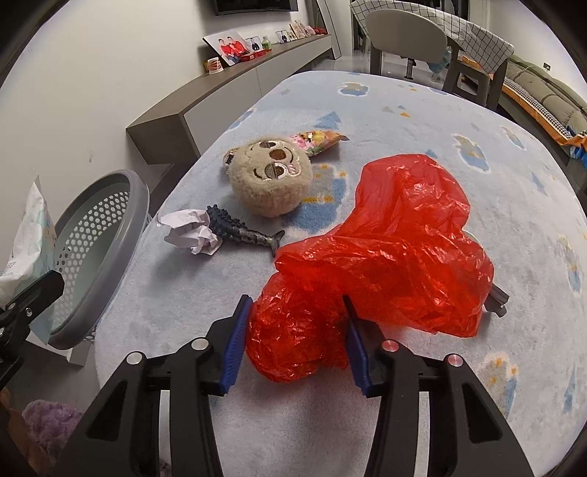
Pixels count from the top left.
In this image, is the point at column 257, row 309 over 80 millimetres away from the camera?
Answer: yes
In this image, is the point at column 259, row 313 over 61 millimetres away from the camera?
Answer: yes
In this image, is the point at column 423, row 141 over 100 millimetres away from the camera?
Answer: yes
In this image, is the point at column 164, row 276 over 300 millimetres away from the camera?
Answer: no
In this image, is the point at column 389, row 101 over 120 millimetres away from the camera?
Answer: yes
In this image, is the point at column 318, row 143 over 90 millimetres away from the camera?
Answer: yes
